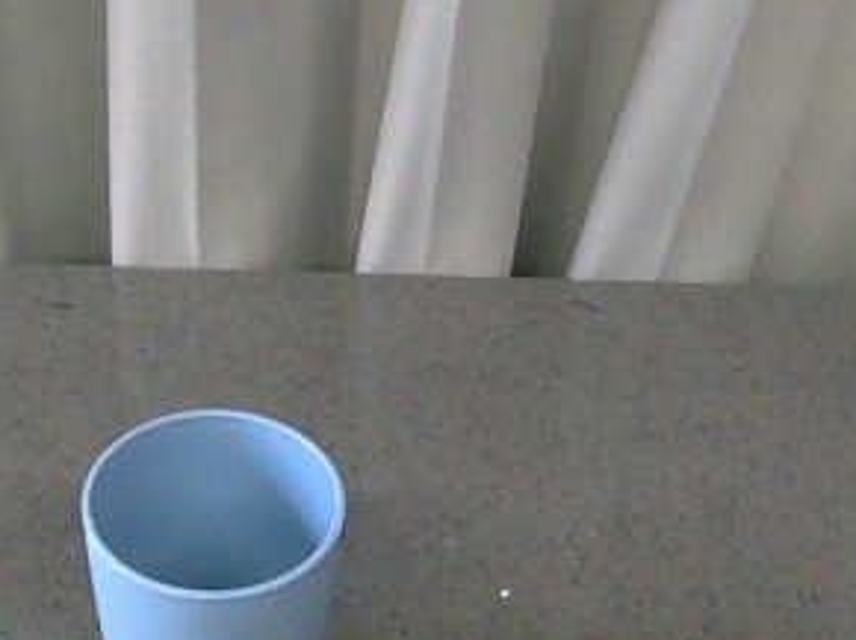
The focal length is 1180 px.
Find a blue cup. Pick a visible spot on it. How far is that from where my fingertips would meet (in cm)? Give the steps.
Where the fingertips would meet: at (378, 519), depth ≈ 10.2 cm
Blue cup: at (208, 505), depth ≈ 39.7 cm
Ahead = object depth - fingertip depth = 39.7 - 10.2 = 29.5 cm
Right of the fingertips ≈ -3.1 cm
Down from the fingertips ≈ 5.8 cm
Distance = sqrt(ahead^2 + right^2 + down^2) = sqrt(29.5^2 + (-3.1)^2 + 5.8^2) = 30.2 cm
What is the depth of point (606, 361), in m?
0.586
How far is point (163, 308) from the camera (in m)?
0.620
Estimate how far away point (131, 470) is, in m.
0.376
